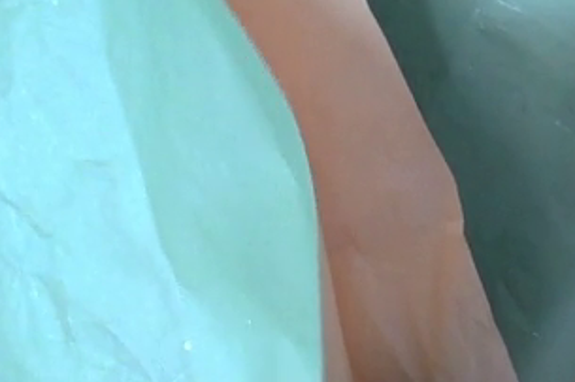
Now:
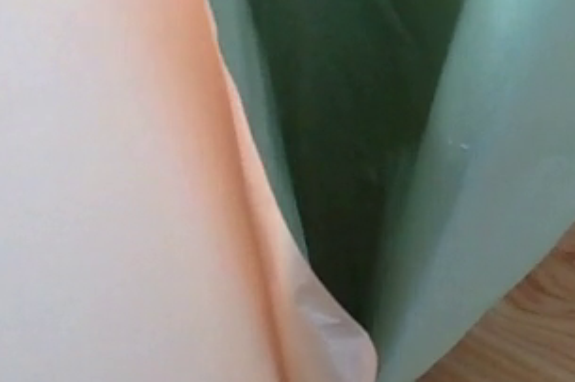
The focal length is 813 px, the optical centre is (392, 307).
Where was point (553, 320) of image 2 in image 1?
hidden
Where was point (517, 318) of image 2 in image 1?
hidden
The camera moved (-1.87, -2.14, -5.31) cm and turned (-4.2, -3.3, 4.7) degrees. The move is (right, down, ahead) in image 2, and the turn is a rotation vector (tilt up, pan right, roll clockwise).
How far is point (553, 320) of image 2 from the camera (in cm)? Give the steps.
Same point in image 1: hidden, so can't triangulate
Depth ≈ 24.3 cm
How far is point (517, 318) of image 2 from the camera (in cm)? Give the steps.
Same point in image 1: hidden, so can't triangulate
Depth ≈ 25.1 cm
